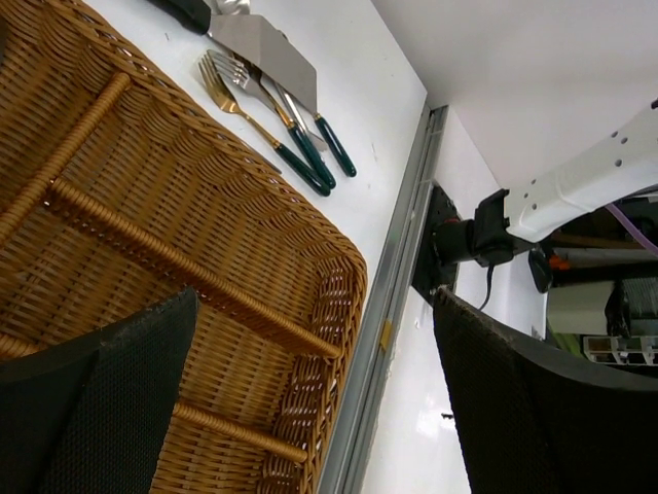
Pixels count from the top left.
Query: How far does the camera sit from the spot at pixel (66, 383)?
Result: 3.1 inches
Query: What's the z-distance of the spot at pixel (650, 354) from the camera?
Result: 151.8 inches
Query: Can you tell how far the spot at pixel (421, 113) is from the camera?
Result: 26.8 inches
Query: Depth estimate for the spot at pixel (532, 316), please.
Result: 37.7 inches
Query: Relative to the camera, is the spot at pixel (259, 463) farther off than the spot at pixel (424, 286)? Return a boolean.
Result: false
Query: What's the depth of the spot at pixel (252, 172) in this frame?
Result: 12.6 inches
